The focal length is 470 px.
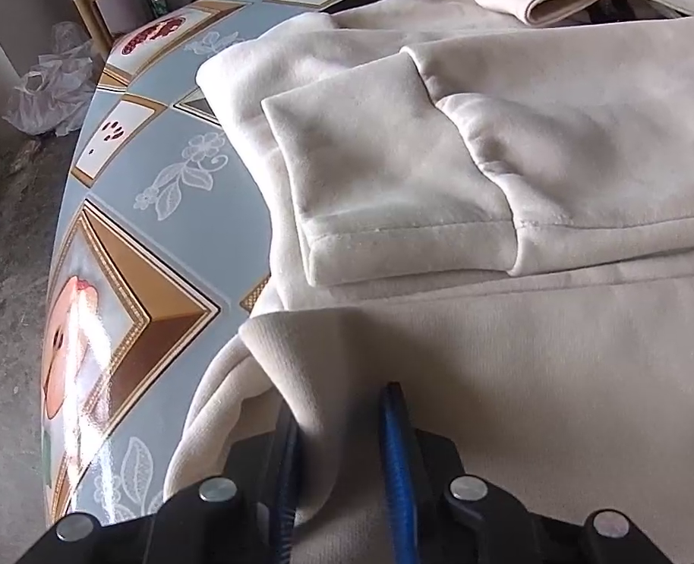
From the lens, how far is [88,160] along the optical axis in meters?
0.252

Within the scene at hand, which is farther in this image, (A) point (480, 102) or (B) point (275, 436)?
(A) point (480, 102)

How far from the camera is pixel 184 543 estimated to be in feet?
0.202

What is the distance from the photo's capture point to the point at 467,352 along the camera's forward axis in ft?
0.394

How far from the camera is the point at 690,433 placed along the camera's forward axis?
10.0 cm

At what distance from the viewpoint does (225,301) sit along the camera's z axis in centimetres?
16.2

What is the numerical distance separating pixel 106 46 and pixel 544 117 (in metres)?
1.139

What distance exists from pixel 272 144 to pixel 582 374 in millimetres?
140

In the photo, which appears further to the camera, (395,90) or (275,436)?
(395,90)

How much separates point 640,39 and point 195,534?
292mm

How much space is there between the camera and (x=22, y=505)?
22.49 inches

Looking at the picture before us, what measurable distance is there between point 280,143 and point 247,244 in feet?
0.133

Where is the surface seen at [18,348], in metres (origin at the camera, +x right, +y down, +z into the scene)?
(-0.645, 0.129, 0.746)

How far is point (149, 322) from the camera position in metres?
0.162

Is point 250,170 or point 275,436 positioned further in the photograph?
point 250,170

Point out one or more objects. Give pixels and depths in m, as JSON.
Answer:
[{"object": "cream zip-up jacket", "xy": [601, 143], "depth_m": 0.162}, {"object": "blue picture-print cloth", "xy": [124, 250], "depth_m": 0.187}]

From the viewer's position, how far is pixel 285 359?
0.111m

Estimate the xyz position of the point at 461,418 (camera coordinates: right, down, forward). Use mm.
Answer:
(30, 35, 114)
